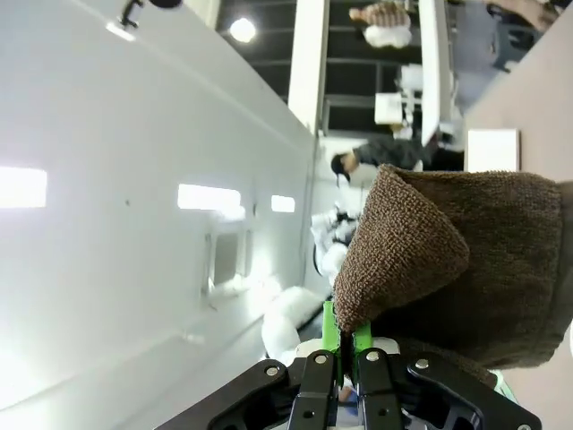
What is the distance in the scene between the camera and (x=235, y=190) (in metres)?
3.410

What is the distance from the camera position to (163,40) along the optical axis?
206.2 centimetres

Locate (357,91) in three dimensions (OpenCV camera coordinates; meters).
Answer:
(1.501, -2.620, 5.963)

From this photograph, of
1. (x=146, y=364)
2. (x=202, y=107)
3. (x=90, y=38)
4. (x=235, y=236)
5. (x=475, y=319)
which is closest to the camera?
(x=475, y=319)

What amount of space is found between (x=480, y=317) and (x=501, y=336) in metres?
0.018

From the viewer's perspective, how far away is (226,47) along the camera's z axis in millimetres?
2980

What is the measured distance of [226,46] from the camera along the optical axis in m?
2.955

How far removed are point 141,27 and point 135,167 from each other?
996 millimetres

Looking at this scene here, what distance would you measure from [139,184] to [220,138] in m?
1.193

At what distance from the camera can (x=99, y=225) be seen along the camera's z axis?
1735mm

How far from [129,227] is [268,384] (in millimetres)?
2139

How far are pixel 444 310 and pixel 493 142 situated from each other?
0.575 meters

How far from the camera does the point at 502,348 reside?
0.397 feet

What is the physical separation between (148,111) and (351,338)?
7.561ft

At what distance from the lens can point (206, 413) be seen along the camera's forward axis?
3.20 inches

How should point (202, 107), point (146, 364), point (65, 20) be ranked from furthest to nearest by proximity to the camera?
point (202, 107)
point (146, 364)
point (65, 20)

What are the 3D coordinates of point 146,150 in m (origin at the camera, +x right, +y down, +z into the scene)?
(-0.928, -0.515, 2.080)

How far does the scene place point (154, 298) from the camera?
226.8cm

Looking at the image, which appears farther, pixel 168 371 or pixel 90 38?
pixel 168 371

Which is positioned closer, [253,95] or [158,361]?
[158,361]

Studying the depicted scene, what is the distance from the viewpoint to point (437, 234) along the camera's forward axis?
10.4cm

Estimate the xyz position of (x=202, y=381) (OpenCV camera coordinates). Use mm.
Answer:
(-785, 1559, 2951)
